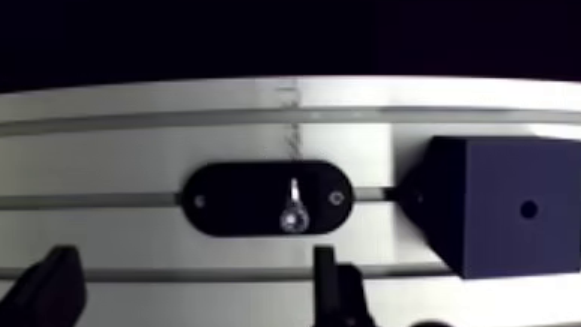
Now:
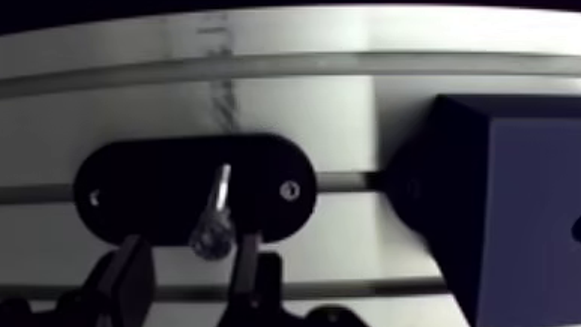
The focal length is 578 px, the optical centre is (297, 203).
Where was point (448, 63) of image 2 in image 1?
[439, 115]
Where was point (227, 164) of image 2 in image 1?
[295, 178]
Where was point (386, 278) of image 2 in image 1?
[400, 263]
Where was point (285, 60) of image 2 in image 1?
[333, 111]
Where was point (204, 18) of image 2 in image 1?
[280, 81]
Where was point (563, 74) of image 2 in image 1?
[517, 121]
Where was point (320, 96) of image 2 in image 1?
[356, 136]
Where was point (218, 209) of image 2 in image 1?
[295, 200]
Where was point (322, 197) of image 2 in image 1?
[356, 204]
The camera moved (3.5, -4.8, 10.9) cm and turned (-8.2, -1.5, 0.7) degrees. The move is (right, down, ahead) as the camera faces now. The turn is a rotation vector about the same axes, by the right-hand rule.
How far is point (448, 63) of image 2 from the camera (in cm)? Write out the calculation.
In image 1: (439, 115)
Lens distortion: too large to triangulate
Estimated depth ≈ 23.4 cm
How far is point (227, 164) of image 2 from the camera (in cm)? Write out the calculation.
In image 1: (295, 178)
Lens distortion: small
Corrected for the turn = (295, 178) rotated by (8.2, 1.5, -0.7) degrees = (309, 94)
Disparity in x = 309 - 227 = 82 px
Pixels from centre = 309 - 297 = 12 px
Depth = (focal length · move right - pixels from centre · move ahead) / disparity = (578 · 3.5 - 12 · 10.9) / 82 = (2023 - 130.8) / 82 = 1892.2 / 82 = 23.1 cm
